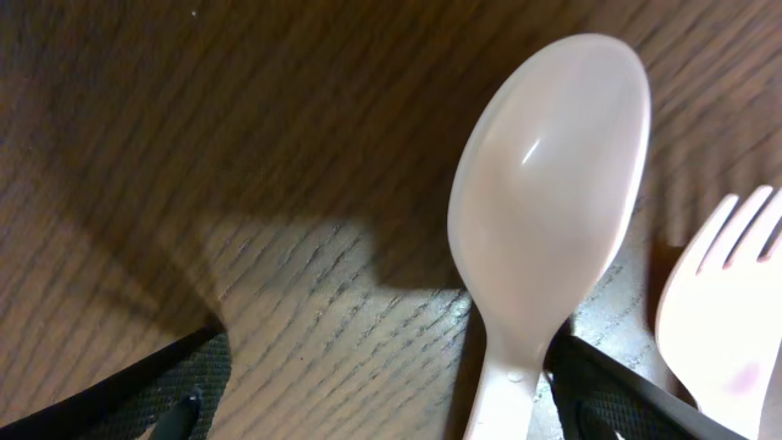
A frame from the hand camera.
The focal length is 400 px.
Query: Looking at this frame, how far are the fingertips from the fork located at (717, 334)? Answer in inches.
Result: Approximately 2.8 in.
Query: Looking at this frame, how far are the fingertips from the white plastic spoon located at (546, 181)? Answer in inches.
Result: Approximately 2.2 in.
